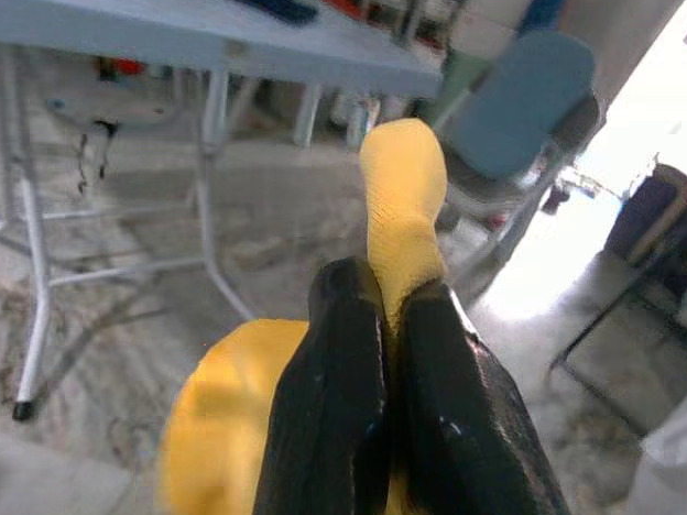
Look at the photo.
Question: What distance is there between pixel x=140, y=293 and pixel x=24, y=287? Answer in centimeters.
Answer: 22.6 centimetres.

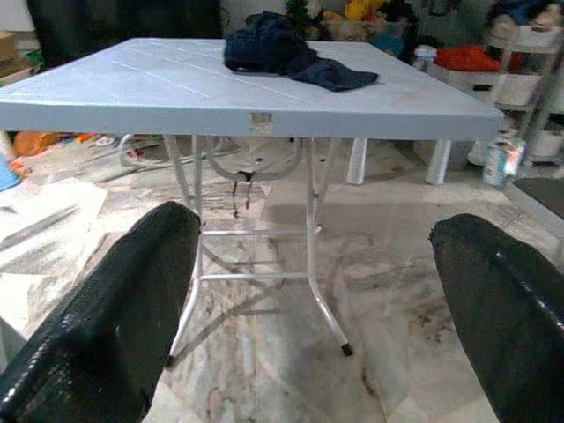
Question: What distance is there between pixel x=333, y=277 and pixel x=284, y=242? Answer in centimeters.
Answer: 24.0 centimetres.

